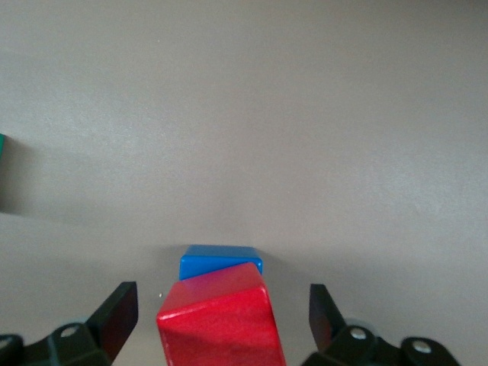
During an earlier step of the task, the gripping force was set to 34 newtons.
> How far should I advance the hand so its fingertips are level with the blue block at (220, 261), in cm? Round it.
Approx. 2 cm.
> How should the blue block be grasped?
Gently, by two opposite sides.
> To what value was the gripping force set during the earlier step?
The gripping force was set to 34 newtons.
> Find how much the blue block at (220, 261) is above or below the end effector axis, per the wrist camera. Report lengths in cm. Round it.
Up 1 cm.
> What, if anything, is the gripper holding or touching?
The gripper does not appear to be holding anything, although a red block lies between its open fingers.
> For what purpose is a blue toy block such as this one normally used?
Stacking and building in play.
